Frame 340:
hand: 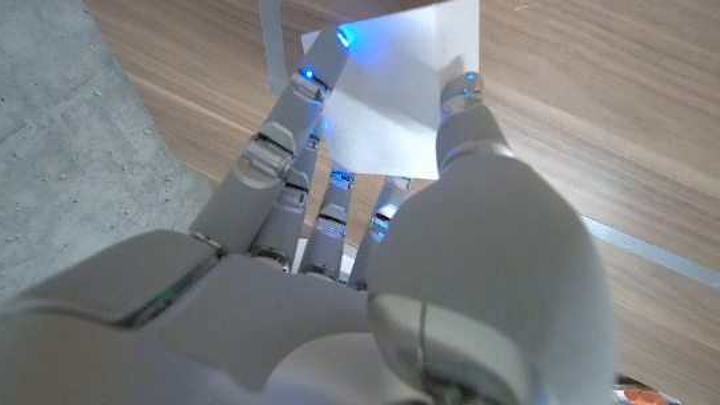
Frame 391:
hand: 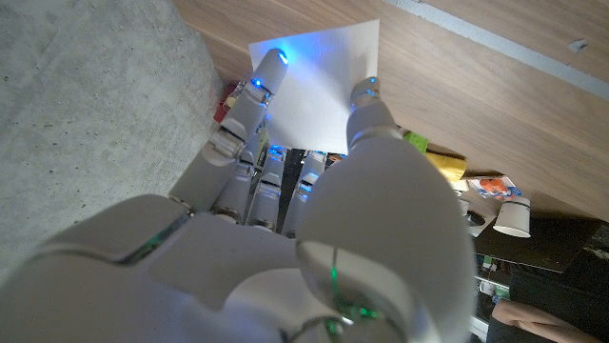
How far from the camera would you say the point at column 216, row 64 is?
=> 71.1 cm
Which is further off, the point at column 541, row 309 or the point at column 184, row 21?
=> the point at column 541, row 309
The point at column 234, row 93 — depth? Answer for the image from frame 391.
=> 73.5 cm
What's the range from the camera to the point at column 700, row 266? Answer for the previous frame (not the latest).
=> 24.8 cm
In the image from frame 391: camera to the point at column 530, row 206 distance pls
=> 71.3 cm
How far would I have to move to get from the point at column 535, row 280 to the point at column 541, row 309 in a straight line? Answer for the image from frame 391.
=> 13.6 cm
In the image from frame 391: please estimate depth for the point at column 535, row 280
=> 122.2 cm
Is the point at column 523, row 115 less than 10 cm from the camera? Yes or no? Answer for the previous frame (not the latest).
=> no
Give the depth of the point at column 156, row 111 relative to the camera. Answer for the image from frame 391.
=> 55.1 cm
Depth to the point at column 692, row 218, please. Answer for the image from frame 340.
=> 21.9 cm
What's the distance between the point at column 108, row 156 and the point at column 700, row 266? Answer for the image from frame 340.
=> 67.4 cm
